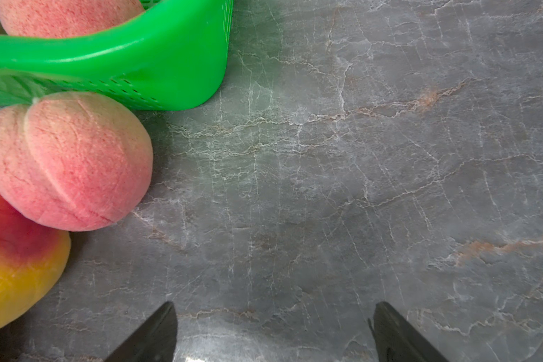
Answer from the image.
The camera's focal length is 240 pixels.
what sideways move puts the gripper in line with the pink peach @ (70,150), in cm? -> 9.9cm to the left, approximately.
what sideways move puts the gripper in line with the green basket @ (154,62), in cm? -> 4.7cm to the left, approximately.
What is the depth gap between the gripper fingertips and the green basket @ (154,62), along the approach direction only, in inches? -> 1.5in ahead.
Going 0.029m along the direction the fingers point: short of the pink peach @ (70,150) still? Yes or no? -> Yes
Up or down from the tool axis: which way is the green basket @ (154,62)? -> Move the gripper up.
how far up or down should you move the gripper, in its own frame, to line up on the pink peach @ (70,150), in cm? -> Shift 5.0cm up.
